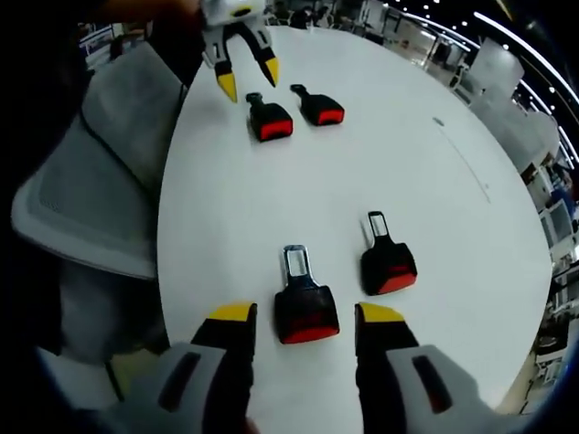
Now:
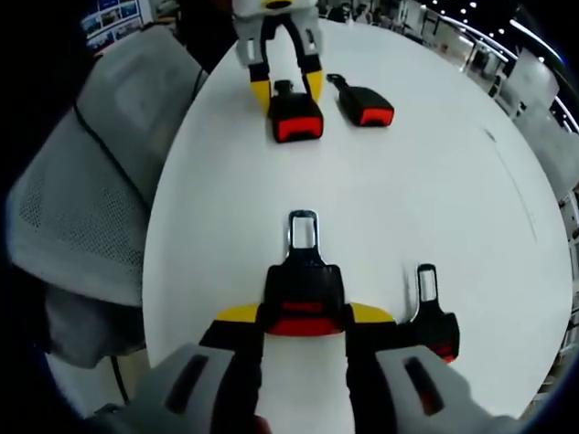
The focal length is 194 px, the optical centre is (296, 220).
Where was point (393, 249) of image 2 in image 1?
[350, 208]
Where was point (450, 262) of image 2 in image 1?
[399, 215]
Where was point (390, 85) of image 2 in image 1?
[344, 89]
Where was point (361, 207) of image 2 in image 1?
[323, 182]
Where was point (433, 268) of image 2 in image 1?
[381, 214]
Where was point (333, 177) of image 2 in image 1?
[300, 163]
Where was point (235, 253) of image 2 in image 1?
[235, 221]
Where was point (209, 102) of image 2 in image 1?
[195, 113]
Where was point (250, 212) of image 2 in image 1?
[243, 192]
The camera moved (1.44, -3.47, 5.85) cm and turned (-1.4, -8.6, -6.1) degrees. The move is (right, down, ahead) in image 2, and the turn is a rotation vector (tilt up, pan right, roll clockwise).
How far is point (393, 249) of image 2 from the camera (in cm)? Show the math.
In image 1: (350, 208)
Lens distortion: too large to triangulate
Estimated depth: about 14.3 cm
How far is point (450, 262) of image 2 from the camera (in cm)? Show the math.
In image 1: (399, 215)
Lens distortion: too large to triangulate
Estimated depth: about 13.5 cm
